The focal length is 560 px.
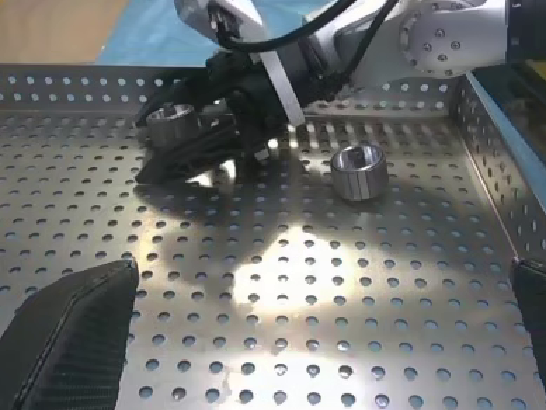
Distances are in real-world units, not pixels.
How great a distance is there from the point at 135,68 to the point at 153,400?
0.27 meters

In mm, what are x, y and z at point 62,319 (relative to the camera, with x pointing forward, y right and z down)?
(74, -29, 16)

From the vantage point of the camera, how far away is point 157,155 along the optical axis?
14.13 inches

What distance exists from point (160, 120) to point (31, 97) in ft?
0.41

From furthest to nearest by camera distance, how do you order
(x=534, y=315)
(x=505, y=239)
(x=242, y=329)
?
1. (x=505, y=239)
2. (x=242, y=329)
3. (x=534, y=315)

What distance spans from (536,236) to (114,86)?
0.31 metres

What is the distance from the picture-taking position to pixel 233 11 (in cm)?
33.4

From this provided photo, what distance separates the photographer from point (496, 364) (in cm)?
24.5

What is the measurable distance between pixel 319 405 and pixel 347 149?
0.17m

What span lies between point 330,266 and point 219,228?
0.07 m

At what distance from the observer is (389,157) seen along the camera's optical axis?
1.259 feet

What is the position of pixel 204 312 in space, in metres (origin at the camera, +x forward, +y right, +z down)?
(0.269, -0.034, 0.053)

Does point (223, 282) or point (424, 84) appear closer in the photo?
point (223, 282)

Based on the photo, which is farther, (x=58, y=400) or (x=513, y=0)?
(x=513, y=0)

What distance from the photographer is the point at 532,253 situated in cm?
29.0

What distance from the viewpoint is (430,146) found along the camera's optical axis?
39.5 cm

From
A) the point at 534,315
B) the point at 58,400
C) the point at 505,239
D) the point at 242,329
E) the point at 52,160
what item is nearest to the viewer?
the point at 58,400

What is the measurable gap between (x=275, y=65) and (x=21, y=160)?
0.19m

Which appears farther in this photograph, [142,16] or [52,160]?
[142,16]

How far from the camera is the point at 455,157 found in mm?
384

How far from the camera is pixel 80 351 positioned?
0.07 metres

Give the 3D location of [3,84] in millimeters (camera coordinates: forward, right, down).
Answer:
(423, -208, -93)

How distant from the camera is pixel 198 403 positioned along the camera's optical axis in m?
0.23
